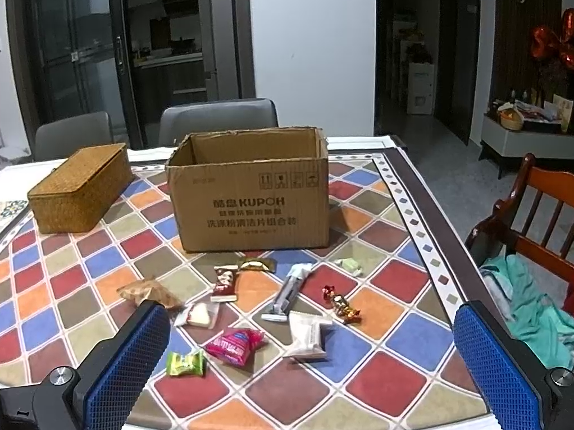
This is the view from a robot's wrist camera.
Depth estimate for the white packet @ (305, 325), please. The depth is 36.8 cm.
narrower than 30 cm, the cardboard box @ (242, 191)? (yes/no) Yes.
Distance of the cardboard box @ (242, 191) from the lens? Close to 47.3 cm.
